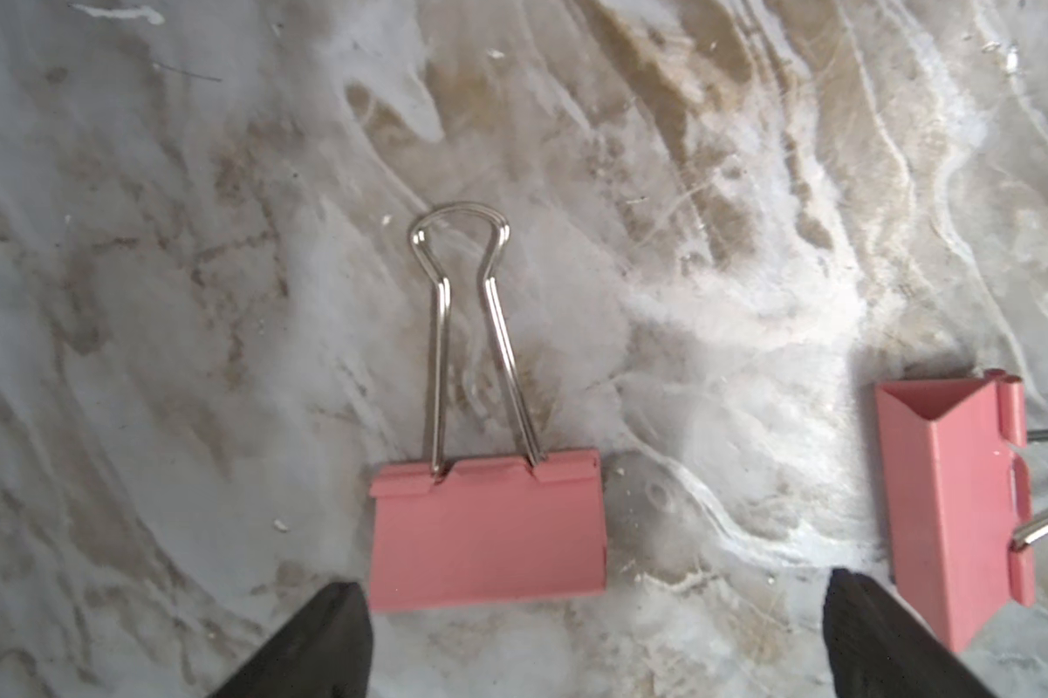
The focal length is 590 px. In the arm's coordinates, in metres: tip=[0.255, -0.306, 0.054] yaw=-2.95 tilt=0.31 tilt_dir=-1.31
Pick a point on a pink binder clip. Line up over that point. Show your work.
Pink binder clip: at (489, 528)
Going straight down, the gripper lands at: (601, 495)
Error right in the image ≈ -0.024 m
Error up in the image ≈ -0.006 m
Image right, in the arm's axes = (cos(yaw), sin(yaw)) = (cos(-2.95), sin(-2.95)) = (-0.982, -0.190)
Image up, in the arm's axes = (-sin(yaw), cos(yaw)) = (0.190, -0.982)
Move = error right × image right + error up × image up = -0.024 × (-0.982, -0.190) + (-0.006) × (0.190, -0.982) = (0.022, 0.010) m
New position = tip + move = (0.255, -0.306) + (0.022, 0.010) = (0.277, -0.296) m
Distance to move = √(0.022² + 0.010²) = 0.024 m
Lined up before the move (within 0.02 m)? 0.024 ≥ 0.02, so no
